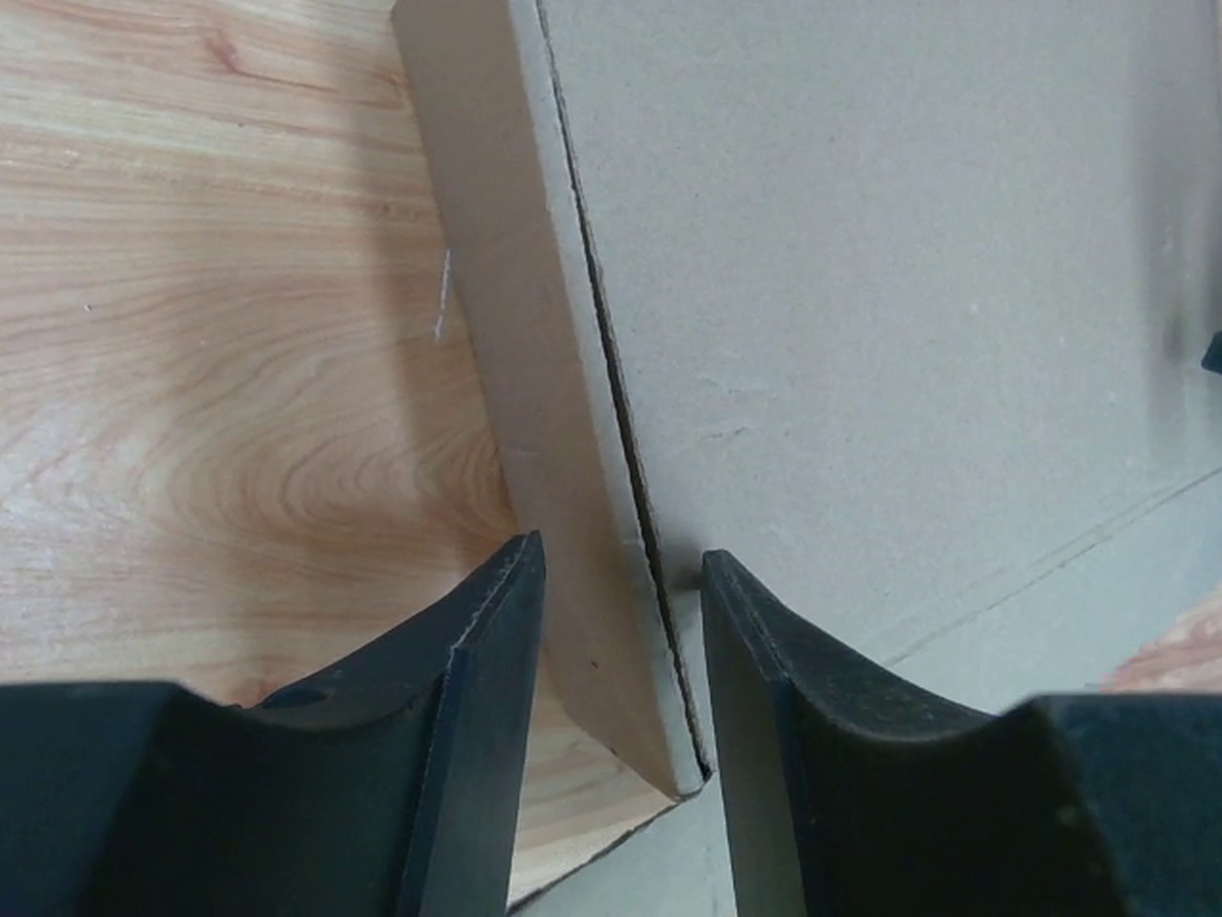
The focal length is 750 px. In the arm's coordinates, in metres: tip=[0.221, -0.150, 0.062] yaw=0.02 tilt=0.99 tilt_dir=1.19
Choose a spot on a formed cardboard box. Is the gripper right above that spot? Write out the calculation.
Formed cardboard box: pixel (842, 287)
Going straight down, the gripper lands at: (619, 558)
Offset right in the image: about 0.047 m
Offset up in the image: about 0.059 m
Image right, in the arm's axes = (cos(yaw), sin(yaw)) = (cos(0.02), sin(0.02)) = (1.000, 0.020)
Image up, in the arm's axes = (-sin(yaw), cos(yaw)) = (-0.020, 1.000)
Move = offset right * image right + offset up * image up = 0.047 * (1.000, 0.020) + 0.059 * (-0.020, 1.000) = (0.046, 0.060) m
New position = tip + move = (0.221, -0.150) + (0.046, 0.060) = (0.267, -0.090) m
Distance to move = sqrt(0.046^2 + 0.060^2) = 0.076 m
Lined up (within 0.02 m)? 0.076 >= 0.02, so no
